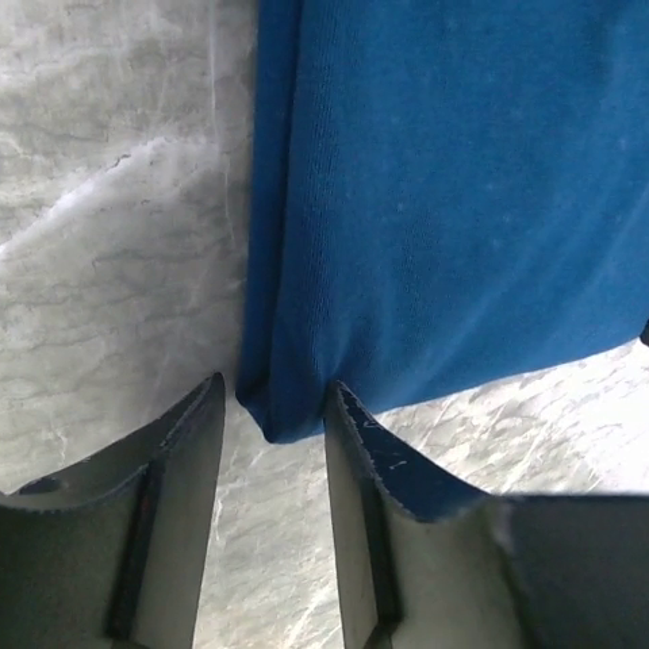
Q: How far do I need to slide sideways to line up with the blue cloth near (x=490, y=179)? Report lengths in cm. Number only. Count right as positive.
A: 6
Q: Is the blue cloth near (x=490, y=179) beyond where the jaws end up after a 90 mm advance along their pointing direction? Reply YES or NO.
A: NO
